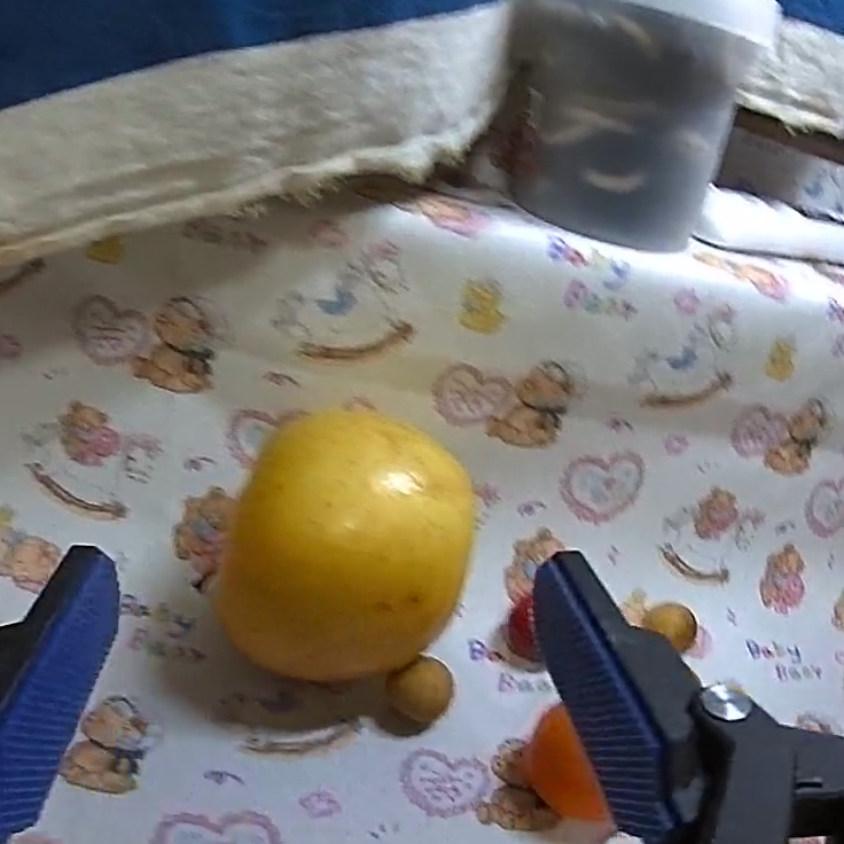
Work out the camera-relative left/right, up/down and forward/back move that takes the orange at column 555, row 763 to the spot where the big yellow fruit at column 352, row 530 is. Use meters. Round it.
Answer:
Left: 0.06 m, up: 0.07 m, forward: 0.01 m
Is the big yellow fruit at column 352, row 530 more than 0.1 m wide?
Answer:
No
